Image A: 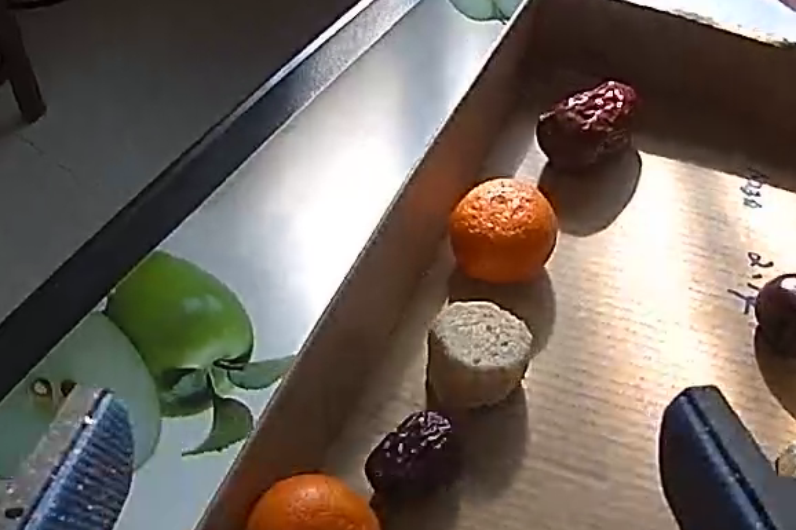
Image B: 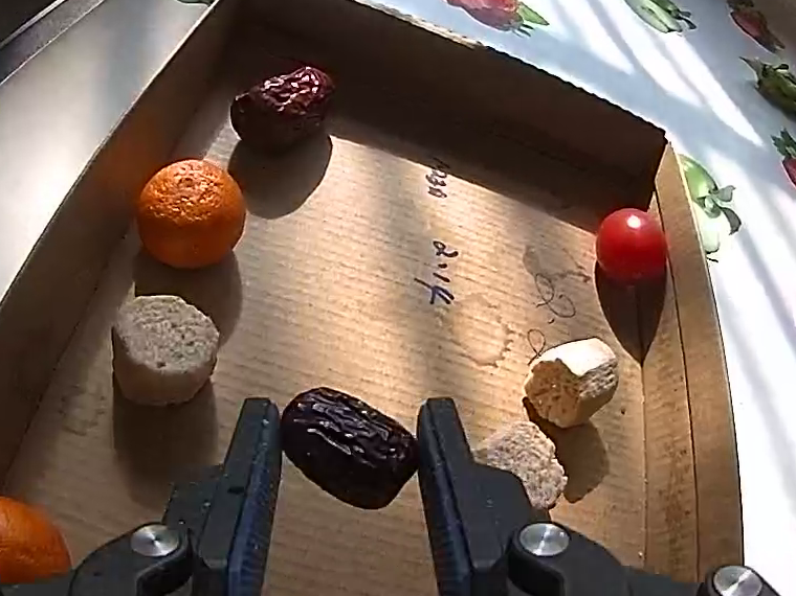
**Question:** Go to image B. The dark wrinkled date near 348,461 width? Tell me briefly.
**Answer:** Maybe 0.7 inches.

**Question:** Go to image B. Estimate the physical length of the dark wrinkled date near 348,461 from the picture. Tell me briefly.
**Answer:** Estimated 1.0 inches.

